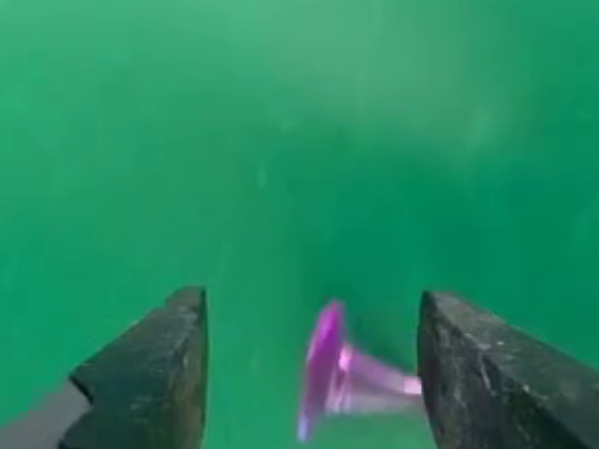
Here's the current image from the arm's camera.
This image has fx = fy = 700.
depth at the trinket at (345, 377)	12.7 centimetres
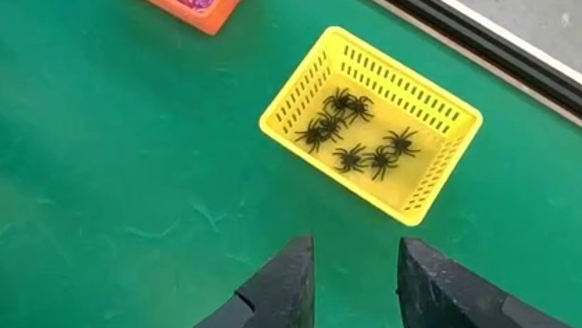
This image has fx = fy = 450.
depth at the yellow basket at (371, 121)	42.3 centimetres
